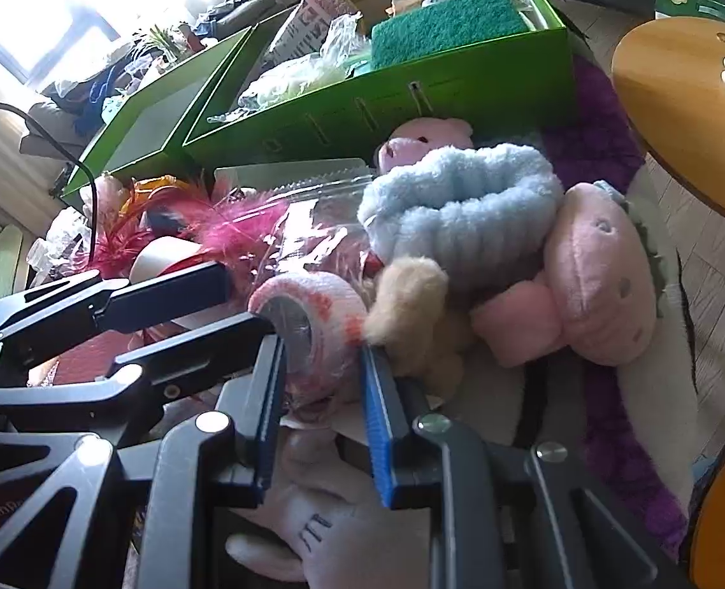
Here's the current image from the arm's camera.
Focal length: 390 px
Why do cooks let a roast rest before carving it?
Resting lets the juices settle back into the meat, so less runs out when it is cut.
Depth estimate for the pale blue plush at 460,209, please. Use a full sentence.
The camera is separated from the pale blue plush at 460,209 by 126mm.
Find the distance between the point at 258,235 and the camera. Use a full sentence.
The point at 258,235 has a depth from the camera of 149mm.
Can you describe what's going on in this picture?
Black gripper fingers reach over a jumble of soft toys, a roll of tape and pink feathers, with an open green box full of odds and ends behind them.
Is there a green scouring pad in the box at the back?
Yes, a green pad is sticking up out of the box.
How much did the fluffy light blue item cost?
The photo can't tell.
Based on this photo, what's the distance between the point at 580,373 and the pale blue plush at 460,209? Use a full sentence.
Going straight from the point at 580,373 to the pale blue plush at 460,209 covers 88mm.
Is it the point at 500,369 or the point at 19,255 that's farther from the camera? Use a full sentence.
In this photo, of the point at 500,369 and the point at 19,255, the more distant one is the point at 19,255.
